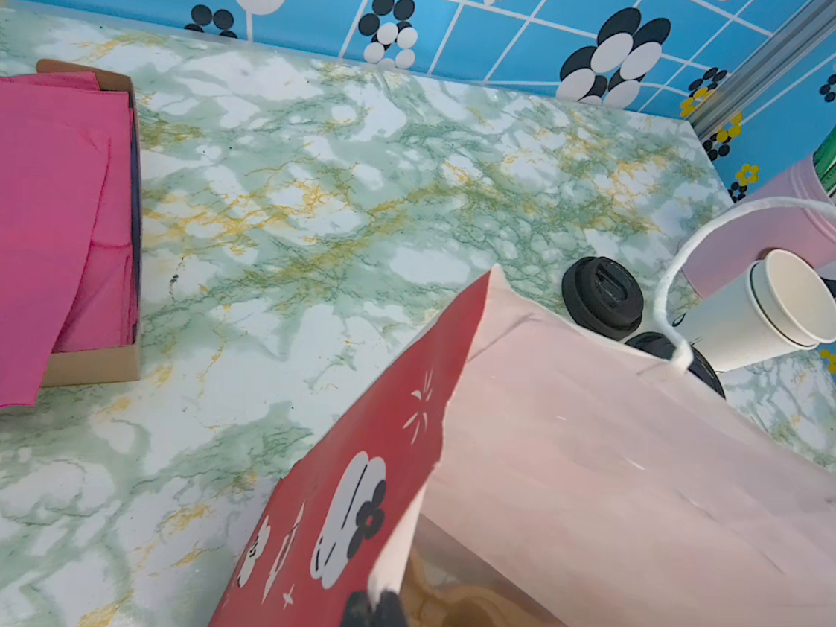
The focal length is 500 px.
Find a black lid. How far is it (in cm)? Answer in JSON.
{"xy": [604, 298], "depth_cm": 50.4}
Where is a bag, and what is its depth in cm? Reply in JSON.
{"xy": [653, 596], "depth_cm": 25.4}
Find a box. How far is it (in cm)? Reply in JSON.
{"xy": [112, 364], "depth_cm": 30.8}
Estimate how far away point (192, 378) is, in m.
0.357
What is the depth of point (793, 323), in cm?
43.5
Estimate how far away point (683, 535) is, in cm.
20.2
